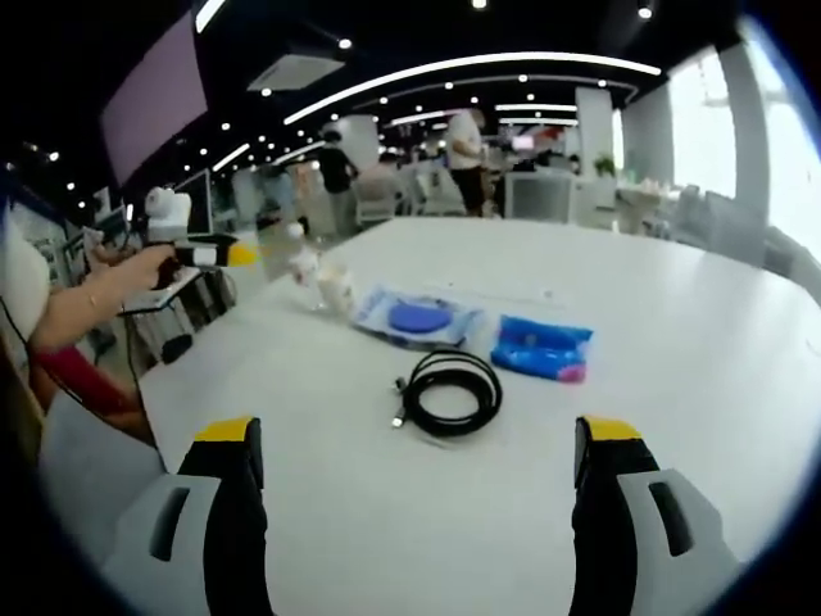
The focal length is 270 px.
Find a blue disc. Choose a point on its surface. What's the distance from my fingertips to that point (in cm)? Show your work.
Where the fingertips would meet: pixel (438, 413), depth ~ 12.8 cm
Blue disc: pixel (406, 317), depth ~ 44.2 cm
Forward = object depth - fingertip depth = 44.2 - 12.8 = 31.4 cm
Right of the fingertips ~ -2.7 cm
Down from the fingertips ~ -3.1 cm
Straight-line distance = sqrt(forward**2 + right**2 + down**2) = sqrt(31.4**2 + (-2.7)**2 + (-3.1)**2) = 31.7 cm
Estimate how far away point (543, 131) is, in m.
4.19
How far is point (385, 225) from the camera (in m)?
1.10
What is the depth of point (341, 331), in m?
0.45
